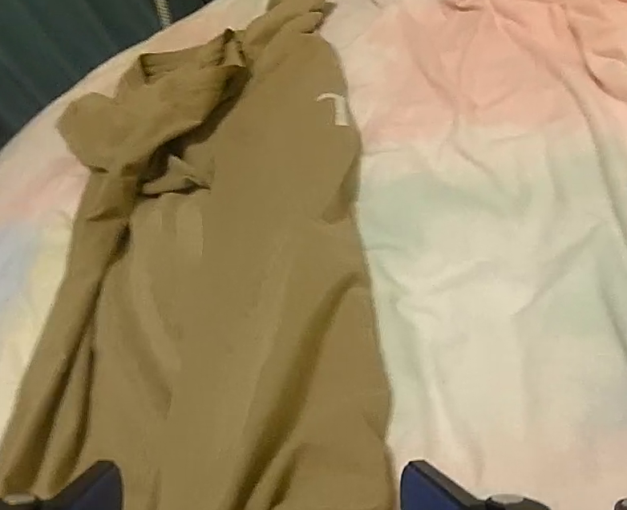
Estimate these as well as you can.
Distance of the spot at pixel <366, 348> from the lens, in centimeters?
28 centimeters
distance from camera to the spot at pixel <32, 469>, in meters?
0.34 meters
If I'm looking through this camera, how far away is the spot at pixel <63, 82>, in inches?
78 inches
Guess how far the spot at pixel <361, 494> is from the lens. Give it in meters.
0.22 meters
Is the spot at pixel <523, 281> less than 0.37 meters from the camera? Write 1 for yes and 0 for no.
1
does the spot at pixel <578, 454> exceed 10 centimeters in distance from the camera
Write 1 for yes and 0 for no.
1
